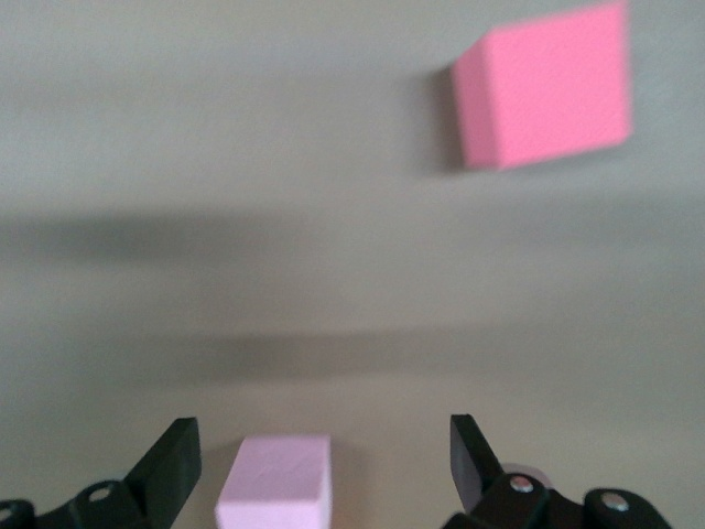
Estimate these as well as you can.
Looking through the camera, the pink block at column 277, row 479 is about 24.7 centimeters away.
Between the spot at column 158, row 420 and the red block at column 545, row 89, the one that lies farther from the camera is the spot at column 158, row 420.
The z-distance from the camera to the spot at column 60, row 19 is 23.5 centimeters.
Going straight from the red block at column 545, row 89 to the pink block at column 277, row 479 covers 24.8 centimeters.
In this photo, of the spot at column 46, row 247 and the spot at column 500, row 119, the one closer to the camera is the spot at column 500, row 119.
